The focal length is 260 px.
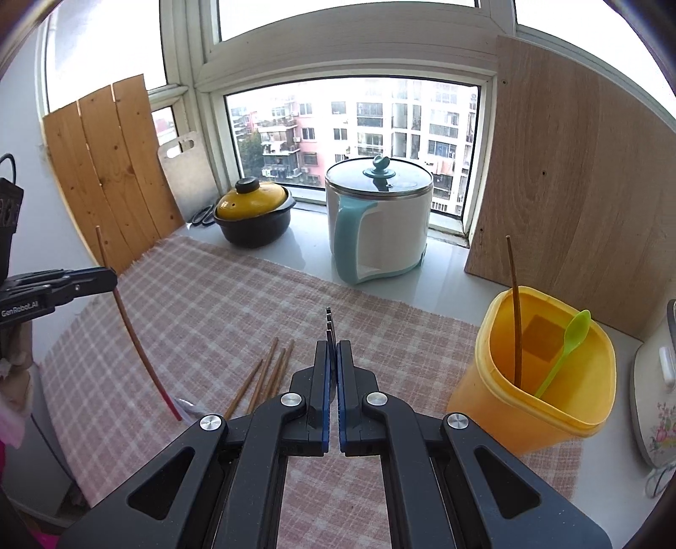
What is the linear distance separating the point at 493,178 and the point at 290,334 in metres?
0.38

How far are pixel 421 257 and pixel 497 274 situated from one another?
141mm

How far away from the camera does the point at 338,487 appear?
0.20m

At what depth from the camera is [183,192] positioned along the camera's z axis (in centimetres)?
58.1

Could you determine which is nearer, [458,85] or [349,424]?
[349,424]

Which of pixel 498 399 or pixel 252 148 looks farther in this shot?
pixel 252 148

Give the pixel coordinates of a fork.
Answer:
(330,327)

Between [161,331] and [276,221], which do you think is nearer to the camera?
[161,331]

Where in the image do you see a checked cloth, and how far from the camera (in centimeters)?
[212,296], 40.8 centimeters

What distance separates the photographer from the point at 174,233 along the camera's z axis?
594 mm

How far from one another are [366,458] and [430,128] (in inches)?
21.30

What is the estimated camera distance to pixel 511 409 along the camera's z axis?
0.14 meters

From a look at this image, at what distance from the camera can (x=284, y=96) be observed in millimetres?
498

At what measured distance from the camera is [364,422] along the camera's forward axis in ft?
0.24

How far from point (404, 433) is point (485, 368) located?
12.1cm

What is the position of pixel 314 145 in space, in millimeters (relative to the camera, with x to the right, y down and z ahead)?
(-44, -324, 560)

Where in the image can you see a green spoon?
(569, 346)

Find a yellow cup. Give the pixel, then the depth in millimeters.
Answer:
(508,417), 142 millimeters

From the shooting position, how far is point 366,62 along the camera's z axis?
331mm

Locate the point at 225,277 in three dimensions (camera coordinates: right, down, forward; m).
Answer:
(-0.194, -0.007, 0.440)

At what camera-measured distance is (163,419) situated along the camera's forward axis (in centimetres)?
24.8
